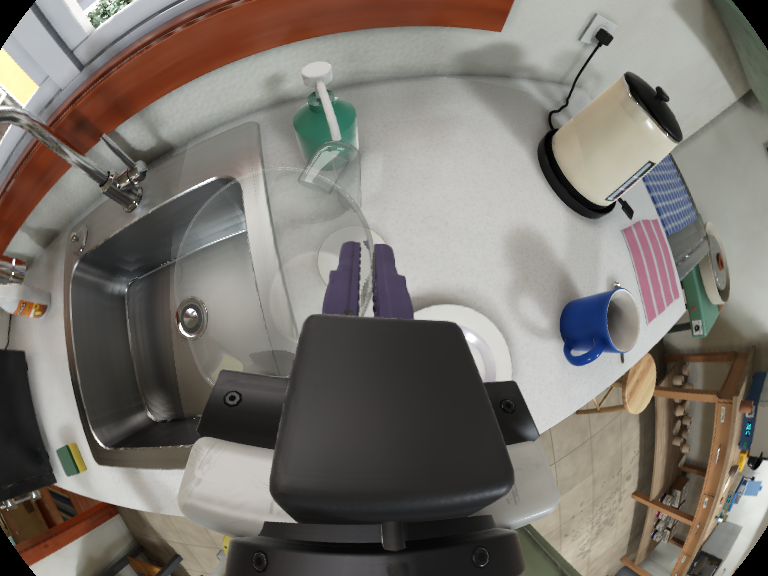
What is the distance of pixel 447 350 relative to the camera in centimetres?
4.5

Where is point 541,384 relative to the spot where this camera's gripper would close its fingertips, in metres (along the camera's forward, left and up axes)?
(0.145, -0.225, -0.152)

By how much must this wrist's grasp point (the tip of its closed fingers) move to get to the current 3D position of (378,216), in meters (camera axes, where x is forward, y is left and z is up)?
(0.172, -0.004, 0.071)

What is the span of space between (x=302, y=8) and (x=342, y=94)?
0.600ft

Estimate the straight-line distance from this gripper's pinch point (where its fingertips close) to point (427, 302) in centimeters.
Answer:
17.2

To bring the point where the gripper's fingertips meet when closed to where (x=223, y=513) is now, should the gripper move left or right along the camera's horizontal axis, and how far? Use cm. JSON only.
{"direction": "left", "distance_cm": 1.8}

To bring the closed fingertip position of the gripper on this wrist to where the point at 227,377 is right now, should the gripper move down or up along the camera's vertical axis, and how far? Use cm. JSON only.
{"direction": "down", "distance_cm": 4.3}

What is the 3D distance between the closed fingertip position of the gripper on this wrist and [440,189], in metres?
0.234

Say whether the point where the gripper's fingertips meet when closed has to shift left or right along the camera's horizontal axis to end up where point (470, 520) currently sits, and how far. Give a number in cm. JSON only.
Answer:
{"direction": "right", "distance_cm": 2.5}

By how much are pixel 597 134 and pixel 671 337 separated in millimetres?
2211

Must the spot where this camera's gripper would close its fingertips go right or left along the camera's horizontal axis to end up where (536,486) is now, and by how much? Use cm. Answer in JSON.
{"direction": "right", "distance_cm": 4.3}

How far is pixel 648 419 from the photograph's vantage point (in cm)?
118.5

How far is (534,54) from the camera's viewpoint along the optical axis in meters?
0.346

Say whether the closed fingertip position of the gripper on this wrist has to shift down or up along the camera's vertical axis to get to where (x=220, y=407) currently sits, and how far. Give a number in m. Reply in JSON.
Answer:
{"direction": "down", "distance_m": 0.047}

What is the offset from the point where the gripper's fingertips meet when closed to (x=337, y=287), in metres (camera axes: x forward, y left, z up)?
(-0.051, 0.009, -0.020)

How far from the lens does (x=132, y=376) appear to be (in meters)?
0.414

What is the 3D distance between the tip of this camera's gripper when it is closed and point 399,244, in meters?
0.173

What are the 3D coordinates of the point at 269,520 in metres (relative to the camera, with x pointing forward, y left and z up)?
(0.032, 0.020, -0.040)

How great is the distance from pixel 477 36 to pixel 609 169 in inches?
12.29

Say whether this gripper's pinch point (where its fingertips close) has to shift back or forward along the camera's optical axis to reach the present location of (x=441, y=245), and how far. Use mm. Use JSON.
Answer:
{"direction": "forward", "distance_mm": 170}
